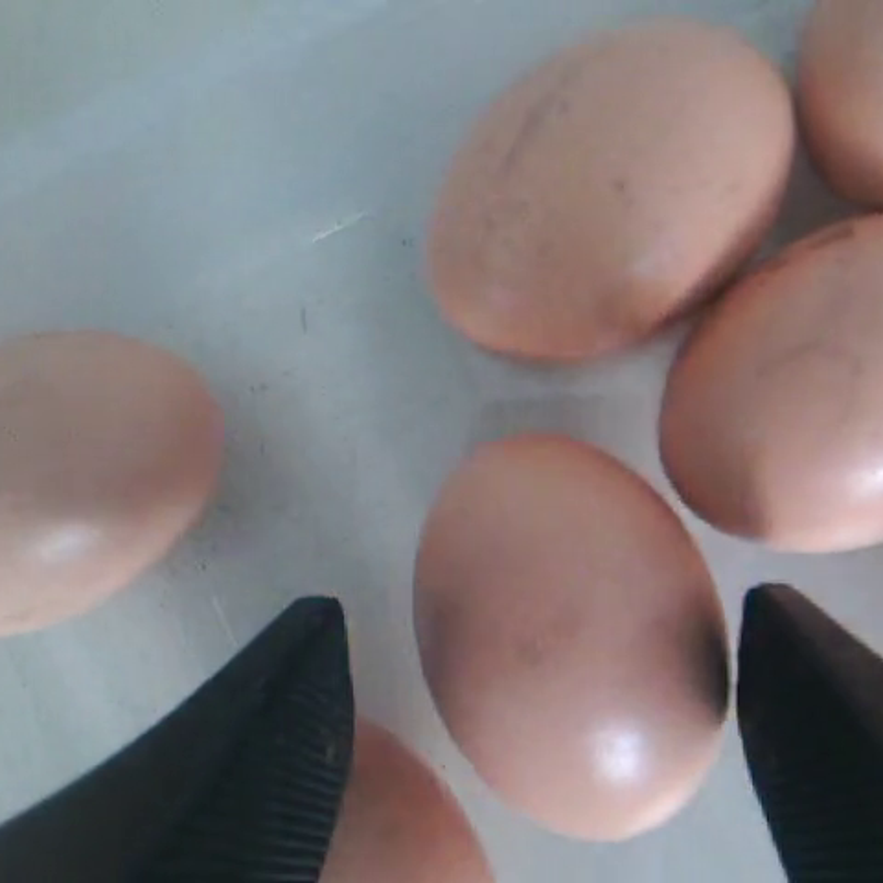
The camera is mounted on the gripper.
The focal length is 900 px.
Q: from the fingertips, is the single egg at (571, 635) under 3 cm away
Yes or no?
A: yes
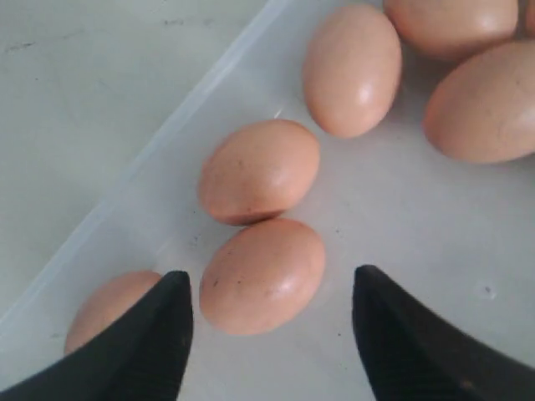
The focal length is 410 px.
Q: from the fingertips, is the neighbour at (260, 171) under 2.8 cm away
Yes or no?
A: no
